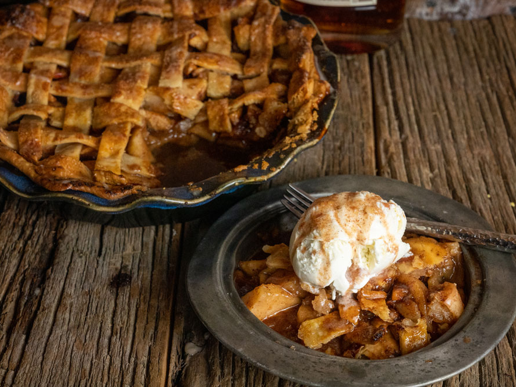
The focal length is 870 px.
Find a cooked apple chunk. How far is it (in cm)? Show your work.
Position in the image: (426, 255)
Edges: (396, 266), (458, 244)
Size in the image = sqrt((458 - 396)^2 + (266 - 244)^2) = 66 px
Actual size ≈ 4.2 cm
Depth = focal length * actual size / size in the image = 870 * 4.2 / 66 = 55.4 cm
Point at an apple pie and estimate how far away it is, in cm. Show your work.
Position in the image: (364, 312)
Edges: (246, 305), (466, 298)
Size in the image = sqrt((466 - 246)^2 + (305 - 298)^2) = 220 px
Actual size ≈ 13.4 cm
Depth = focal length * actual size / size in the image = 870 * 13.4 / 220 = 53.0 cm
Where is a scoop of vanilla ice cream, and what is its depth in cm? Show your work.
Position in the image: (346, 241)
Edges: (294, 267), (403, 212)
Size in the image = sqrt((403 - 294)^2 + (267 - 212)^2) = 122 px
Actual size ≈ 7.4 cm
Depth = focal length * actual size / size in the image = 870 * 7.4 / 122 = 52.8 cm
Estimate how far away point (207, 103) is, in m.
0.661
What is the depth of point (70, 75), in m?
0.664
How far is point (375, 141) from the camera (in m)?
0.710
